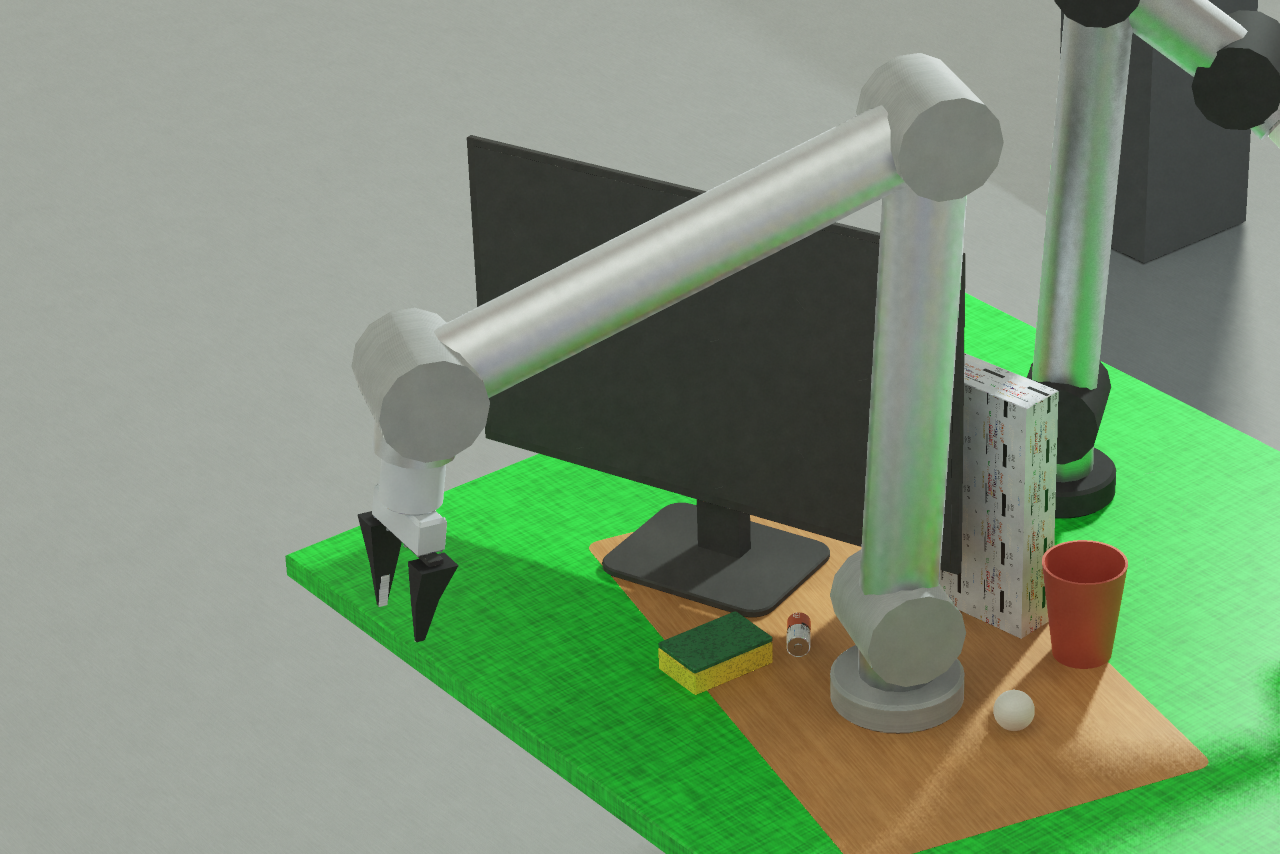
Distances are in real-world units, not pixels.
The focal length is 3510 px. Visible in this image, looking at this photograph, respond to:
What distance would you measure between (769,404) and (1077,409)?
0.38 m

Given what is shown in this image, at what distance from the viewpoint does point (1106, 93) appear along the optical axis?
3.79 meters

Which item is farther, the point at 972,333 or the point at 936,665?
the point at 972,333

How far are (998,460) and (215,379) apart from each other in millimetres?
2320

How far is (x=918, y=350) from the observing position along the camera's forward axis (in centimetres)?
347.3

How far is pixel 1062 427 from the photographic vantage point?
3.98 meters

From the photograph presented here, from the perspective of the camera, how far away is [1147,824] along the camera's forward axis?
3503 mm

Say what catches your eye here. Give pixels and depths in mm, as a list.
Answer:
- ball (1014, 710): 3628 mm
- cup (1083, 600): 3698 mm

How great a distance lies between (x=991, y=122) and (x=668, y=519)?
845 mm

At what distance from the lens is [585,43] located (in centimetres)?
696.4

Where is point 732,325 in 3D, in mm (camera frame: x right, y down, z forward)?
(100, -110, 3799)

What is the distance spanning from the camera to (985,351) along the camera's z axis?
14.403 feet

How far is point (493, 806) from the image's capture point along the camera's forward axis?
469.3 cm

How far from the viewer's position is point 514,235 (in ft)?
12.85

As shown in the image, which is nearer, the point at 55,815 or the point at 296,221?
the point at 55,815

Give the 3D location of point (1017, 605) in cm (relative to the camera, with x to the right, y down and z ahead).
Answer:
(40.7, 19.3, 379.1)

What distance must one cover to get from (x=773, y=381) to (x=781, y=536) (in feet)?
0.85

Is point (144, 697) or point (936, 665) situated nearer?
point (936, 665)
